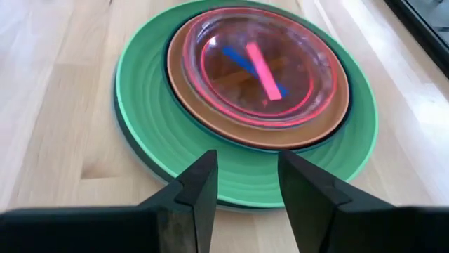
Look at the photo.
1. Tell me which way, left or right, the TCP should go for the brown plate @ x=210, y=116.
left
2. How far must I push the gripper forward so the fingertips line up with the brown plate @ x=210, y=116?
8.9 cm
